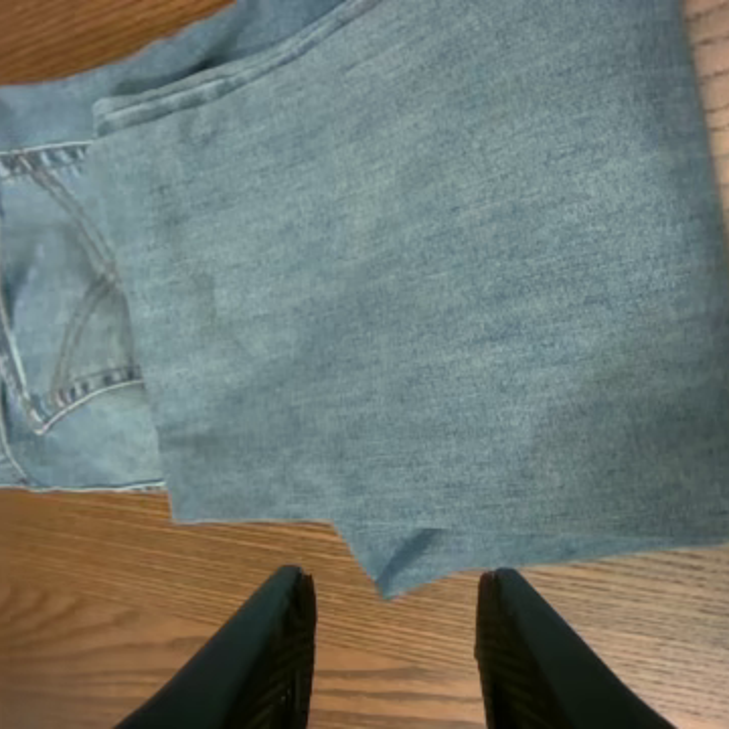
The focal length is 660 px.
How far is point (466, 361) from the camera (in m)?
0.236
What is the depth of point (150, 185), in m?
0.280
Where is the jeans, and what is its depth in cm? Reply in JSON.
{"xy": [325, 241], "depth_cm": 25.6}
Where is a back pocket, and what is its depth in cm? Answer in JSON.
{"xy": [55, 312], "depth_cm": 32.7}
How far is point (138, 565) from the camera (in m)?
0.370
